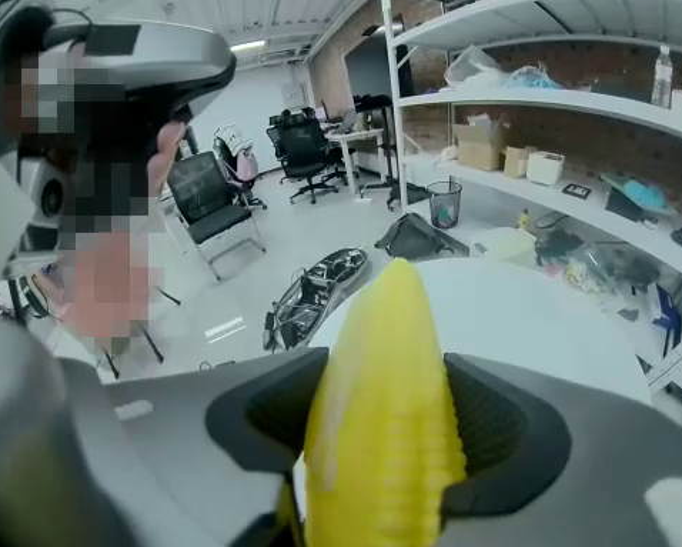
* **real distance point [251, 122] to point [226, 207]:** 12 ft.
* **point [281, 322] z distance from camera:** 4 ft.
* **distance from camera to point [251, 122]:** 13 ft.
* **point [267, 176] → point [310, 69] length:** 8 ft.
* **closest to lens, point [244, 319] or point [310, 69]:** Point [244, 319].
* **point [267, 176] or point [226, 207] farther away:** Point [267, 176].
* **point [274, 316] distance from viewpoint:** 4 ft.
